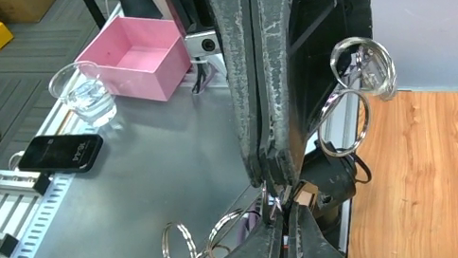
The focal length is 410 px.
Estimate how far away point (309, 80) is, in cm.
14.1
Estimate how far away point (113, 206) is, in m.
0.65
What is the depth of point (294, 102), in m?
0.11
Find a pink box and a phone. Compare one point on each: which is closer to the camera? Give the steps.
Pink box: at (136, 55), depth: about 84.3 cm
Phone: at (61, 152), depth: about 70.7 cm
Depths: 70.7 < 84.3
Answer: phone
